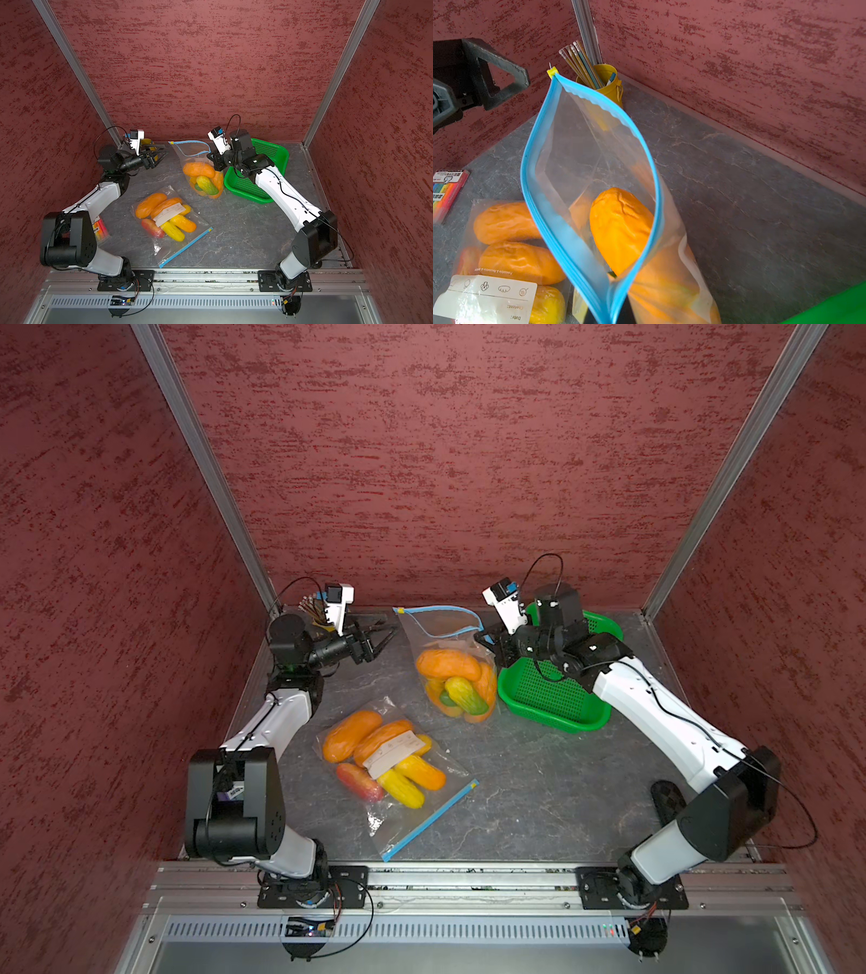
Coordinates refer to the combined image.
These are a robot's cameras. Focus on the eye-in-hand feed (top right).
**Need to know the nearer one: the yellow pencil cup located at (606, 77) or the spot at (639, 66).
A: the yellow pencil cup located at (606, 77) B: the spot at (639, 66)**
A

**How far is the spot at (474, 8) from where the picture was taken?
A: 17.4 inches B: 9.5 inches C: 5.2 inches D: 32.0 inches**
A

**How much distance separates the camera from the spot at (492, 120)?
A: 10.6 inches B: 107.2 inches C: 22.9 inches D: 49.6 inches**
C

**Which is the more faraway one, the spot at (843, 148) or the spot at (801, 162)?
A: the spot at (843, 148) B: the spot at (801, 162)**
B

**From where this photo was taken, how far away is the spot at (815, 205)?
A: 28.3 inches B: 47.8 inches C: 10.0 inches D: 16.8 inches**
D

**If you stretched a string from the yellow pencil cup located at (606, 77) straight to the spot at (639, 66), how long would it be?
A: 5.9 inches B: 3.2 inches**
A

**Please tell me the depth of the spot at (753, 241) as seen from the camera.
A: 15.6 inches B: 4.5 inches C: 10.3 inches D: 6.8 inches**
A

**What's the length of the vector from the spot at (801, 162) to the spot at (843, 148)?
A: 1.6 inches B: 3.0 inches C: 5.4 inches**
B

